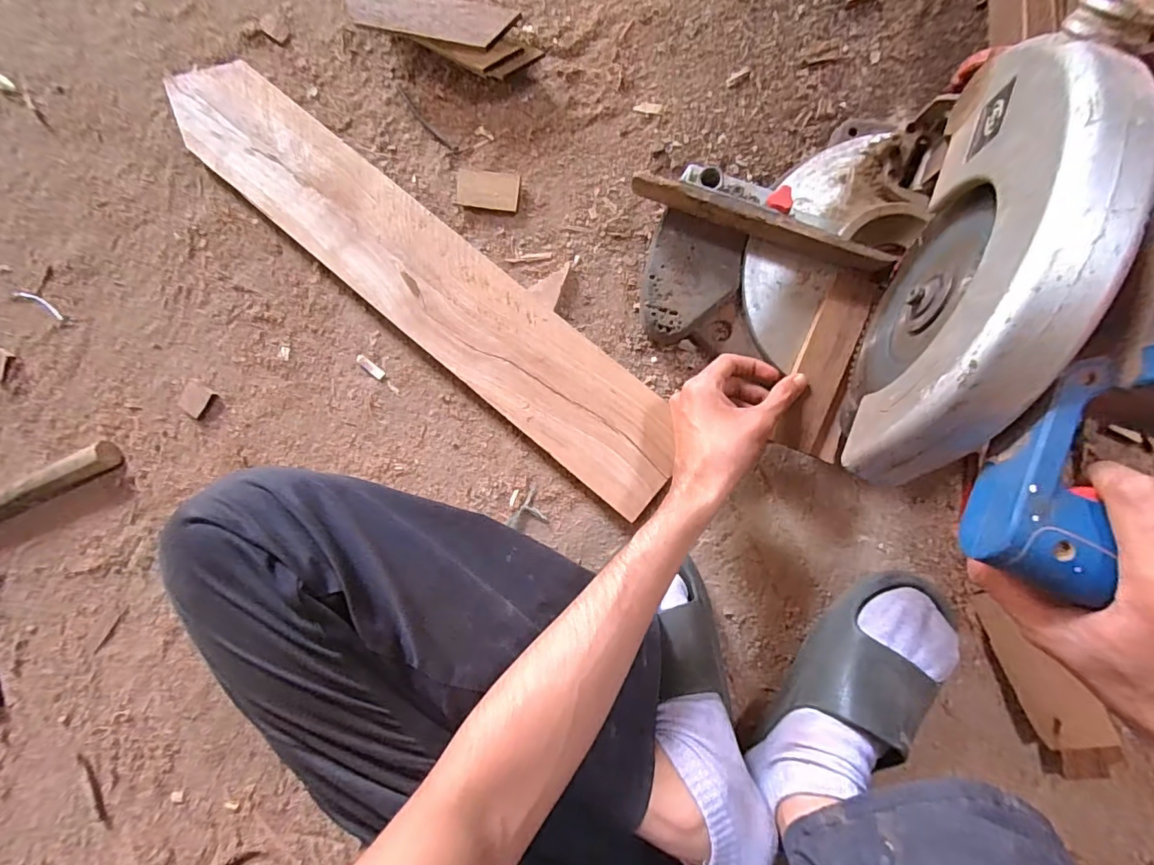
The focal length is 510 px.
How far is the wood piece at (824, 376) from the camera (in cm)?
42.4
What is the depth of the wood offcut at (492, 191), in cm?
49.5
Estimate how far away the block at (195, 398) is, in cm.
56.1
